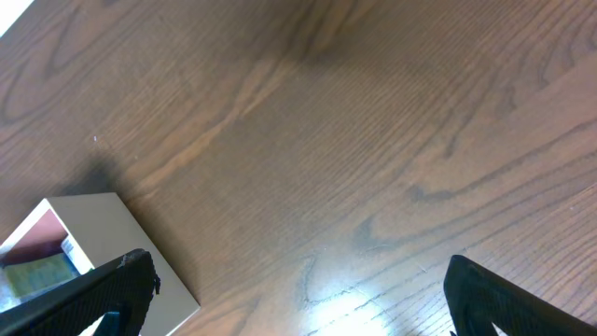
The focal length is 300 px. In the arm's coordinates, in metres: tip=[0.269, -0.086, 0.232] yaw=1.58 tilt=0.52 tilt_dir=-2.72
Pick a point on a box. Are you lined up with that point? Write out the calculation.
Box: pixel (88, 218)
Going straight down, the gripper lands at: (346, 208)
Error right in the image ~ -0.277 m
Error up in the image ~ -0.012 m
Image right, in the arm's axes = (cos(yaw), sin(yaw)) = (cos(1.58), sin(1.58)) = (-0.009, 1.000)
Image up, in the arm's axes = (-sin(yaw), cos(yaw)) = (-1.000, -0.009)
Move = error right * image right + error up * image up = -0.277 * (-0.009, 1.000) + (-0.012) * (-1.000, -0.009) = (0.014, -0.277) m
New position = tip + move = (0.269, -0.086) + (0.014, -0.277) = (0.283, -0.363) m
Distance to move = sqrt(0.014**2 + (-0.277)**2) = 0.277 m
Lined up (within 0.02 m)? 0.277 >= 0.02, so no
